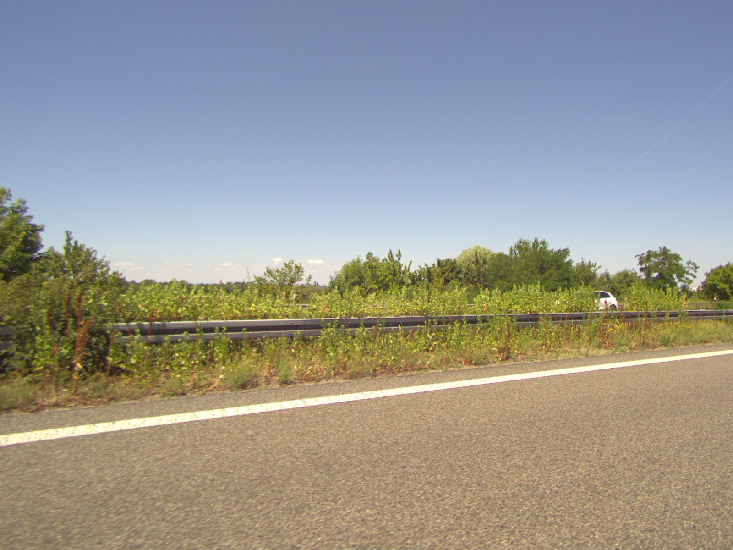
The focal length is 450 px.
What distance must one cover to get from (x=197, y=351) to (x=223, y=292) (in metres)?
1.42

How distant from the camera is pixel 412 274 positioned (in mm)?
41341

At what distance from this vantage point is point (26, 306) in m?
5.95

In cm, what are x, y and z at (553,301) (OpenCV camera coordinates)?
(502, 67, 1203)

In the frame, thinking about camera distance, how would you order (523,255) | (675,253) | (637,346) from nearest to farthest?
(637,346) < (523,255) < (675,253)

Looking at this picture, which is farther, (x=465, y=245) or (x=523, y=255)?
(x=465, y=245)

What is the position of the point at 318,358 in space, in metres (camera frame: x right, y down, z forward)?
(-0.85, 1.42, 7.95)

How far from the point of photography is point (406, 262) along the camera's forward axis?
4034 cm

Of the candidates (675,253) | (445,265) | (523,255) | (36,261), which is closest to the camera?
(36,261)

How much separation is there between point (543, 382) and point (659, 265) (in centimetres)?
6168

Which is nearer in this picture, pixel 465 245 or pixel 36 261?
pixel 36 261

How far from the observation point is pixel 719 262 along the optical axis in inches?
2578

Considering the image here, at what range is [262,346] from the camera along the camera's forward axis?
24.8ft

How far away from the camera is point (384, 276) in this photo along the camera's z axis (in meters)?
38.7

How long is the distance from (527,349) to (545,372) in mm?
2273

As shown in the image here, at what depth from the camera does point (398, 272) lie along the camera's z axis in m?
38.3

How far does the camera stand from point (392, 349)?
25.0 feet

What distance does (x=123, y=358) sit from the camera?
6.29 metres

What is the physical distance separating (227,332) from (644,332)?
10933 mm

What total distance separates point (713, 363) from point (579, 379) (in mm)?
3092

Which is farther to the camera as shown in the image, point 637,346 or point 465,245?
point 465,245

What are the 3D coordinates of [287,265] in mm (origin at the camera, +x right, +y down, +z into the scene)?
(-6295, -756, 36428)

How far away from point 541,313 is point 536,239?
137 feet
